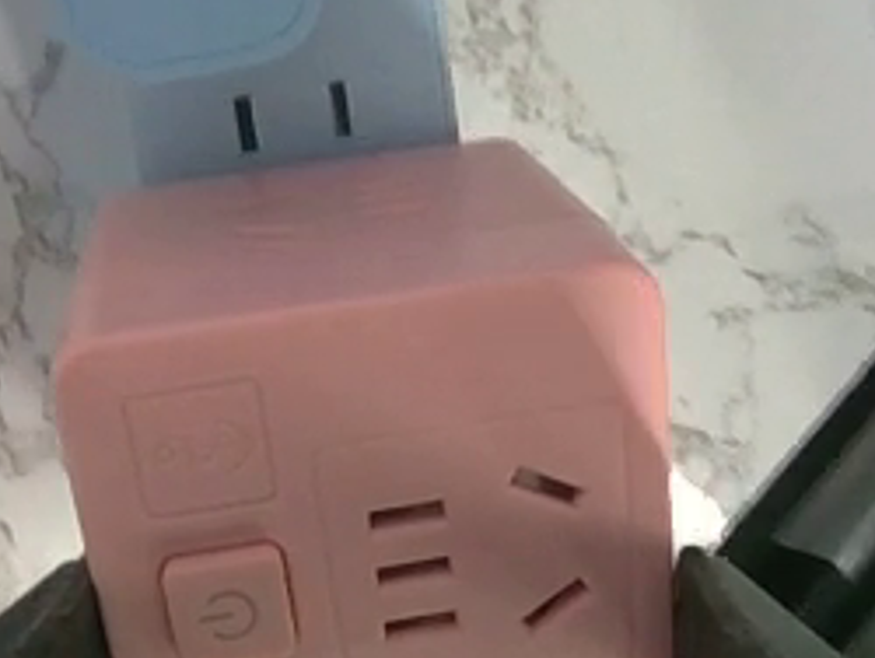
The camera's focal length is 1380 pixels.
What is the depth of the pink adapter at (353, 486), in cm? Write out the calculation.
Physical span ≈ 5.6 cm
Edges: (84, 531), (668, 434)
Span in pixels = √((668 - 84)² + (531 - 434)²) = 592 px
Distance = focal length × physical span / span in pixels = 1380 × 5.6 / 592 = 13.1 cm
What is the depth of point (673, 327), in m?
0.285
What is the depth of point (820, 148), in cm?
29.8
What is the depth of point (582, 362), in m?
0.129
